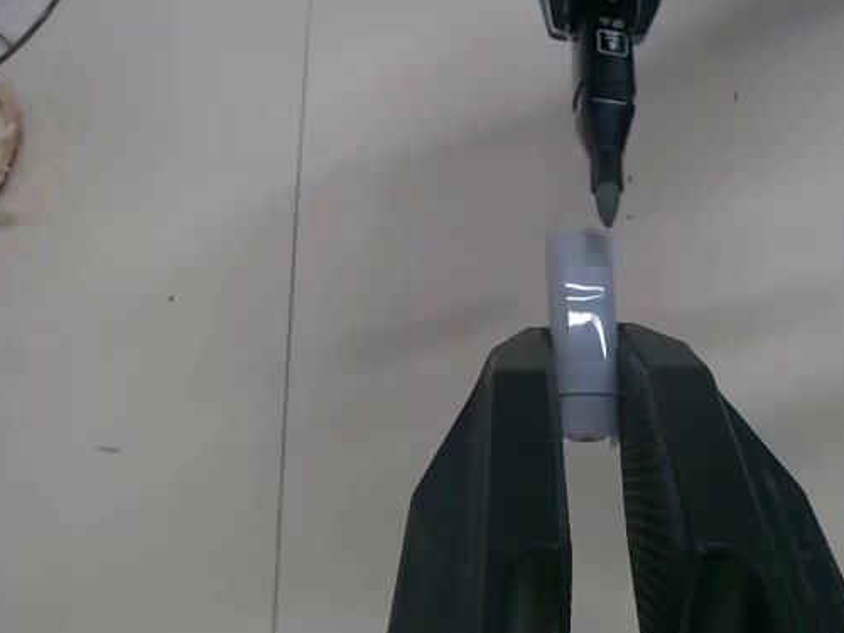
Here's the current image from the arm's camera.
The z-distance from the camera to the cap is 0.09 m.
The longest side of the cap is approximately 0.03 m.
